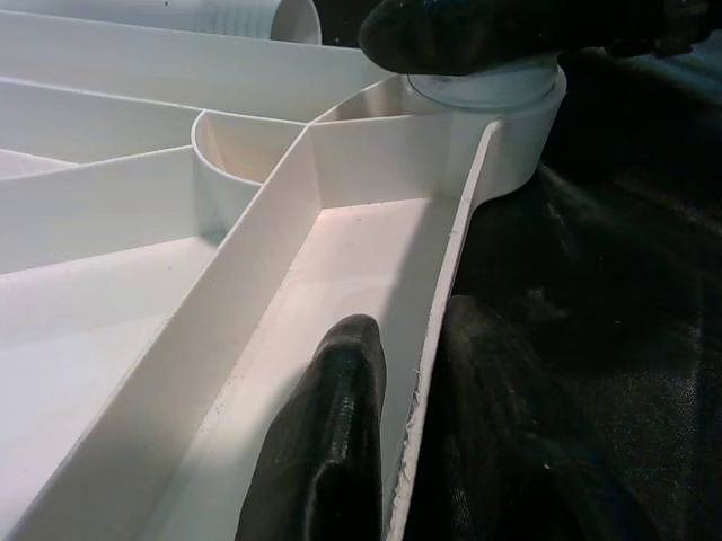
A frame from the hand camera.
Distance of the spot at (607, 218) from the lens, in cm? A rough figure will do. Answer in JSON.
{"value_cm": 16}
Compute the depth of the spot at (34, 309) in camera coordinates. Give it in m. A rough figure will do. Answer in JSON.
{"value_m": 0.14}
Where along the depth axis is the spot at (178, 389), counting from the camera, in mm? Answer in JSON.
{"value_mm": 104}
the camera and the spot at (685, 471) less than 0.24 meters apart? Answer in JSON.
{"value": true}
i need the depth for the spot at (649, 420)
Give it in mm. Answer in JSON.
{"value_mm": 106}
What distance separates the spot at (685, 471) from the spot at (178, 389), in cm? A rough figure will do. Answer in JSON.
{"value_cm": 11}
